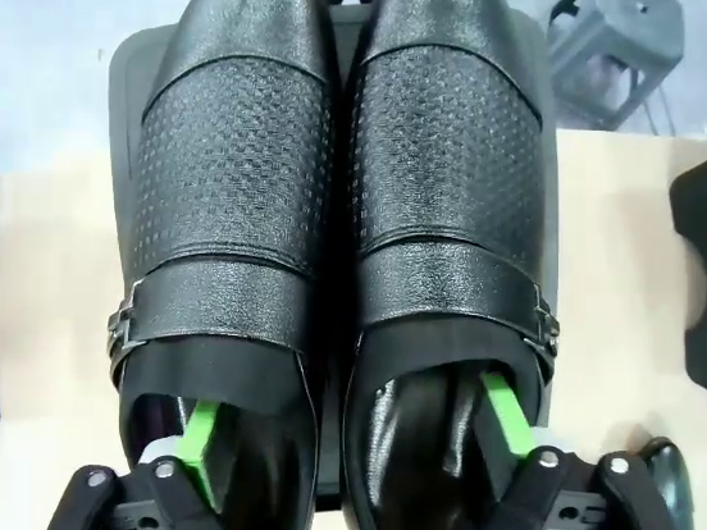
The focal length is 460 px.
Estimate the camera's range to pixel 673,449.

264 mm.

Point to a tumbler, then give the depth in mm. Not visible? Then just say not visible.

not visible

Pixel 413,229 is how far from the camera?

136 mm.

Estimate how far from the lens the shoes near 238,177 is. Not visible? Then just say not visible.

135 mm.

